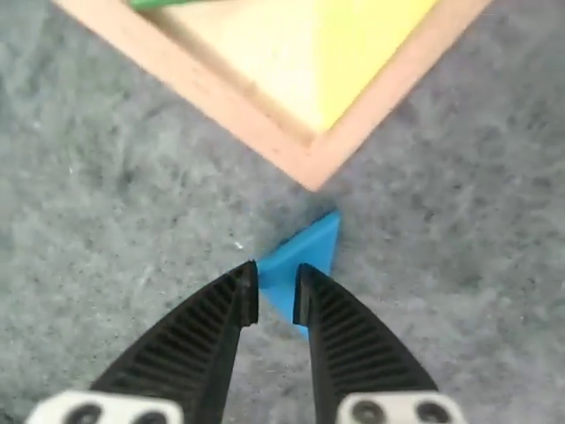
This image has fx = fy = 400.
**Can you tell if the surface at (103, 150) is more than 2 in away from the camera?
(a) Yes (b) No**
a

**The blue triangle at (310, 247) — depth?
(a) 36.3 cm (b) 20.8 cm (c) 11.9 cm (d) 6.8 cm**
c

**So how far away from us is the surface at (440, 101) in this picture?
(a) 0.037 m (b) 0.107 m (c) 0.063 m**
b

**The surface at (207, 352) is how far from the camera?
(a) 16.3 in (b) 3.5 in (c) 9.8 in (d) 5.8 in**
b

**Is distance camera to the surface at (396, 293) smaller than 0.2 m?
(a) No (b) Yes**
b

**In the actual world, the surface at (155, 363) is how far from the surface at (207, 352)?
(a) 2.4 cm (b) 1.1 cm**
b

